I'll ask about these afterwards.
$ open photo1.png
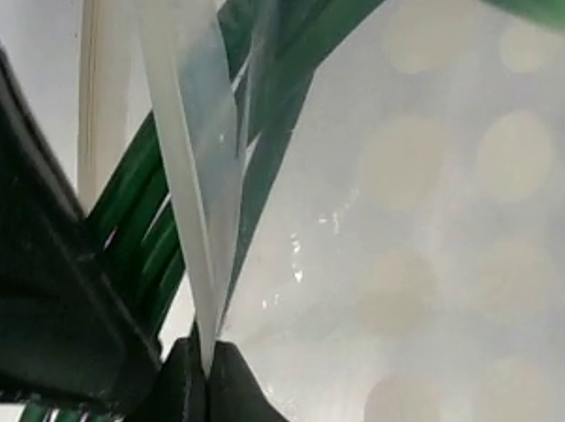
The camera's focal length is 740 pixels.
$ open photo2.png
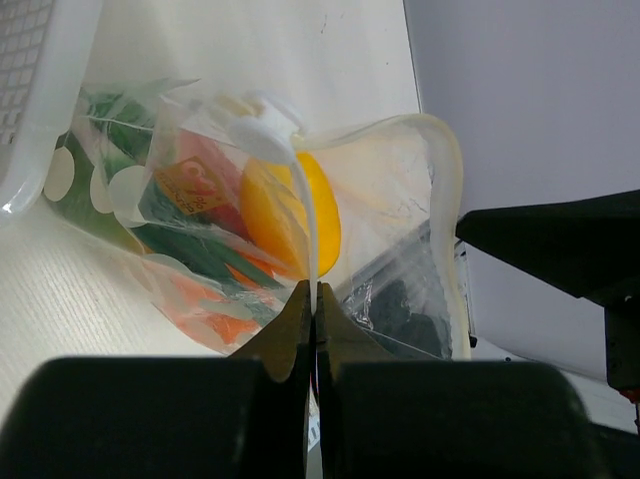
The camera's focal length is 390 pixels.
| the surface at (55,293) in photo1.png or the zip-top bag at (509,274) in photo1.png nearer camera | The surface at (55,293) in photo1.png. |
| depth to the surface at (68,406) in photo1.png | 135 millimeters. |
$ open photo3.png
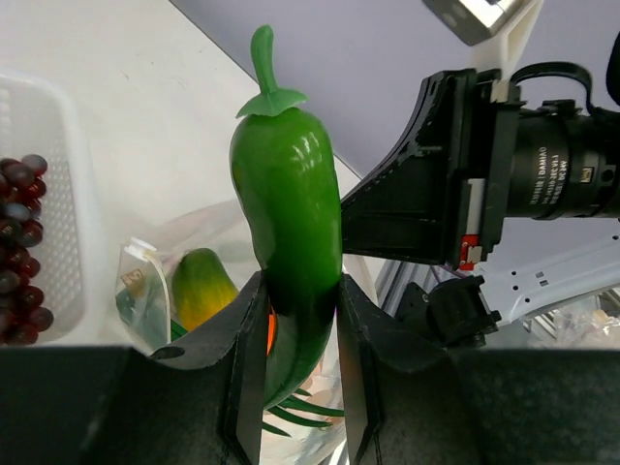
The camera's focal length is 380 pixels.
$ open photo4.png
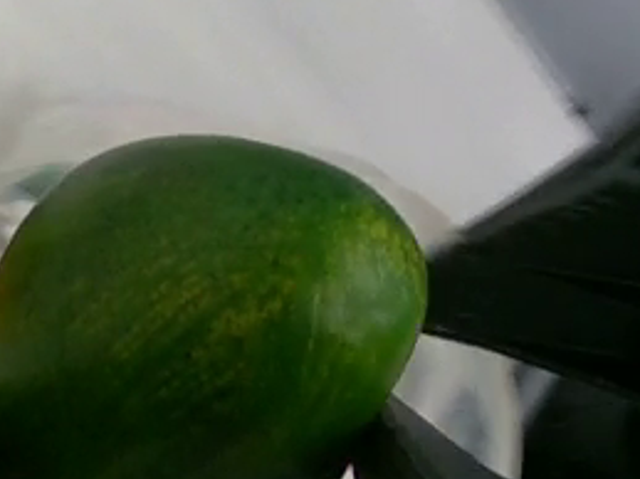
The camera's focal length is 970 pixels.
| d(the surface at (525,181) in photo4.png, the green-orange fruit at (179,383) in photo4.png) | 600 millimeters. |
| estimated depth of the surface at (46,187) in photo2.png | 266 millimeters. |
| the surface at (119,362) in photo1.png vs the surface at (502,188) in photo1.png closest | The surface at (119,362) in photo1.png. |
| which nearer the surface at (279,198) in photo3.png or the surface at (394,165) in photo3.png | The surface at (279,198) in photo3.png. |
